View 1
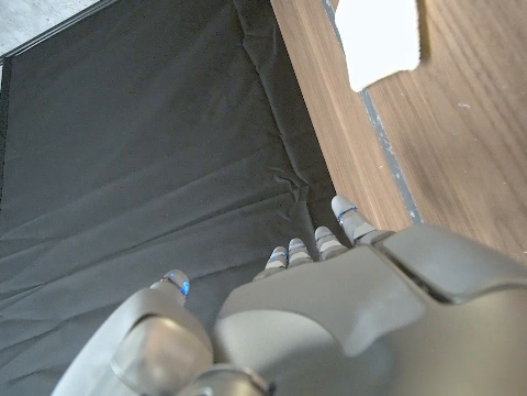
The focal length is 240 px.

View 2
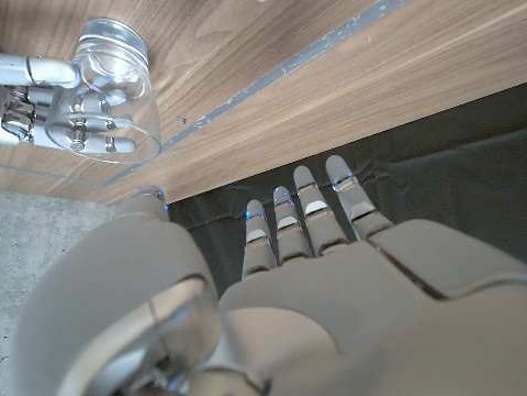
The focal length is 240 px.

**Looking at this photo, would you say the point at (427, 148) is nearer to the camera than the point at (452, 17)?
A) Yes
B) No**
B

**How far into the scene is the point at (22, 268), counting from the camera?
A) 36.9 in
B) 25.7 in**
B

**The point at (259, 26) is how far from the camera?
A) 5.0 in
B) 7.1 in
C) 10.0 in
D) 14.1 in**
C

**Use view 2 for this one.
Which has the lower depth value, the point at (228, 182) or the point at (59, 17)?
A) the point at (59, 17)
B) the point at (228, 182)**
A

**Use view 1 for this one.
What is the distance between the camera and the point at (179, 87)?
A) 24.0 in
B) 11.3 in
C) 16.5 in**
A

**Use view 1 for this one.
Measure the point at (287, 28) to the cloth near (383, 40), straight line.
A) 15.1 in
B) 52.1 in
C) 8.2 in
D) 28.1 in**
A

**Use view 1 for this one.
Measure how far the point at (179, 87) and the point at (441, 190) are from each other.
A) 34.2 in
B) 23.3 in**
B

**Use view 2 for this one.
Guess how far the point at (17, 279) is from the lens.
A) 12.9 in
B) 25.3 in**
B

